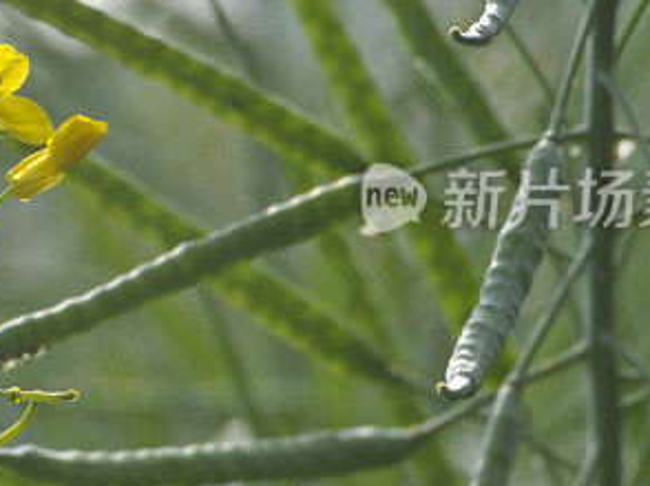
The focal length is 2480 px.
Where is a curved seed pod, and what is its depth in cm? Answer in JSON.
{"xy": [129, 45], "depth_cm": 29.7}
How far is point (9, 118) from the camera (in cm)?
24.3
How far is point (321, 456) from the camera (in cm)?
28.0
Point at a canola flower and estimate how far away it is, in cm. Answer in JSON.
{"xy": [56, 157], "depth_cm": 23.9}
